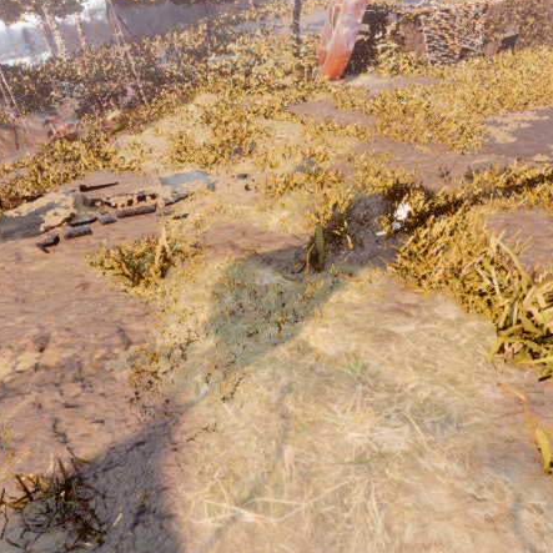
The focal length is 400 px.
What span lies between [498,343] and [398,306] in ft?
4.84

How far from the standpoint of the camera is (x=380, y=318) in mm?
5992

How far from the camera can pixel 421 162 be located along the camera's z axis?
11295mm

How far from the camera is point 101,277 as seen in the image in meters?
8.01

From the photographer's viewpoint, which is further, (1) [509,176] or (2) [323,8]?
(2) [323,8]

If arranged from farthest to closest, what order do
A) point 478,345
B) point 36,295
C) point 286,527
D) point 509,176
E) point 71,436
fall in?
1. point 509,176
2. point 36,295
3. point 478,345
4. point 71,436
5. point 286,527

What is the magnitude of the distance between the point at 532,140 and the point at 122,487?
15.4m

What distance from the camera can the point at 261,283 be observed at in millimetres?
6914

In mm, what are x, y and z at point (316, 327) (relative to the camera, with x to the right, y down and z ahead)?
(563, 736, 5891)

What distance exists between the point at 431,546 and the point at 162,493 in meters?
2.50

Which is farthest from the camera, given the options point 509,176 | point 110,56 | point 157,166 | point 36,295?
point 110,56

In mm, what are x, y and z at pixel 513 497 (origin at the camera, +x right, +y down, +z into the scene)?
(2151, 2010, 3852)

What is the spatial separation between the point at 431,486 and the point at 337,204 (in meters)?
6.64

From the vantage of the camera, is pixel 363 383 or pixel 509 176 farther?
pixel 509 176

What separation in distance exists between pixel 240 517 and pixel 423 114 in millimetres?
14446

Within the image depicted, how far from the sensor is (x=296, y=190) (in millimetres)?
10396

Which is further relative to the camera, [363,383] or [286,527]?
[363,383]

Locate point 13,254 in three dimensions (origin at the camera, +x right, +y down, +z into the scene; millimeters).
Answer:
(-6323, -546, 9200)

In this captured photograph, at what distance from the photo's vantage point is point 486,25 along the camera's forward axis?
24795mm

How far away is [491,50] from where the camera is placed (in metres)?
25.7

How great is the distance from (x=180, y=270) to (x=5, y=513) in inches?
192

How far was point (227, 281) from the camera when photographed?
7131 mm

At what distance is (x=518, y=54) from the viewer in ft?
80.0
